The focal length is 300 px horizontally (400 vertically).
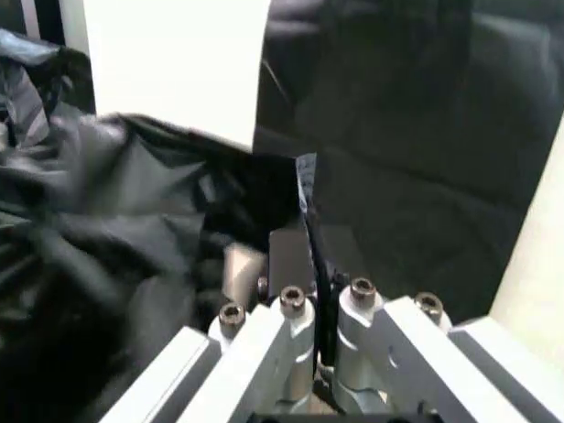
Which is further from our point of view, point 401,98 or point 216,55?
point 216,55

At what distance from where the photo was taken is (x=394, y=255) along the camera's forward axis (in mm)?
349

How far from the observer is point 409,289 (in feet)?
1.135

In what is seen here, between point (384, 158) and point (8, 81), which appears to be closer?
point (384, 158)

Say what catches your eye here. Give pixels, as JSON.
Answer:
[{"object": "garbage bag", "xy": [158, 190]}]

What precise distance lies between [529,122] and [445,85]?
73 mm

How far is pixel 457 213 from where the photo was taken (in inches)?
12.13

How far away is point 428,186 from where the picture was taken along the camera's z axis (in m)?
0.318

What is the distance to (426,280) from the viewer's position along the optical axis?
33.6 cm

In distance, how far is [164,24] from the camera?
1.603ft

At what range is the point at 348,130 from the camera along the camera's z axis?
35.0 centimetres

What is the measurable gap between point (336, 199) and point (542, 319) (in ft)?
0.759

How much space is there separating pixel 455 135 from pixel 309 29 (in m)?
0.181

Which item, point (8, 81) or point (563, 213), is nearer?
point (563, 213)

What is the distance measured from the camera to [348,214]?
369mm

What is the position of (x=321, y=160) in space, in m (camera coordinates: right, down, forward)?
(0.049, -0.047, 0.374)

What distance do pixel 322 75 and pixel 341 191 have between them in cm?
10.6

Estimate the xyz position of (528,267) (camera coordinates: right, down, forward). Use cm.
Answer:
(25.1, 4.3, 30.6)
